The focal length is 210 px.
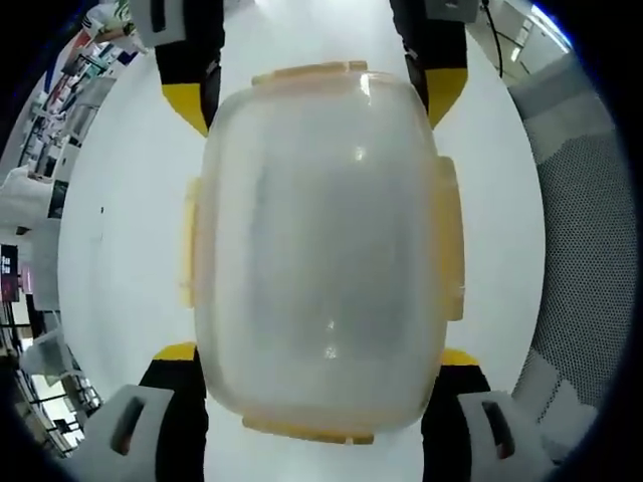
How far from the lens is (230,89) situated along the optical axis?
17.7 cm

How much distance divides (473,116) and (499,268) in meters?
0.141

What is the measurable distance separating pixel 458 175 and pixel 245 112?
0.504ft

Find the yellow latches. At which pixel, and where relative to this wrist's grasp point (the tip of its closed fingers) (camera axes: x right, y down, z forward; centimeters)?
(450,236), offset (5.1, -5.5, -5.7)

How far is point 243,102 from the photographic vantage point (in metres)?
0.085

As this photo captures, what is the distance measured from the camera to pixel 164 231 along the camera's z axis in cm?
17.7

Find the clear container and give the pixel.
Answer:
[322,251]

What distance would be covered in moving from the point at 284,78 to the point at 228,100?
32 millimetres

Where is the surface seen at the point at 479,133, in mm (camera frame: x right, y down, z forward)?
(147, -105, 130)

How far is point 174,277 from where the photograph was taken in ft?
0.560

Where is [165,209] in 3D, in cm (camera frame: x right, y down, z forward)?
(-16.1, -4.1, 17.9)

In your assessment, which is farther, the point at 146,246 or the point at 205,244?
the point at 146,246

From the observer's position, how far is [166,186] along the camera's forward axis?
0.182m

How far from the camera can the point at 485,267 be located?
0.410ft

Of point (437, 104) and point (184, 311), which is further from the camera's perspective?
point (184, 311)

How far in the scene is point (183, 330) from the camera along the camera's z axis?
0.166 m

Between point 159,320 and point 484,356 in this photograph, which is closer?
point 484,356

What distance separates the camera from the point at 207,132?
89mm

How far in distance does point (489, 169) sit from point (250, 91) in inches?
7.35
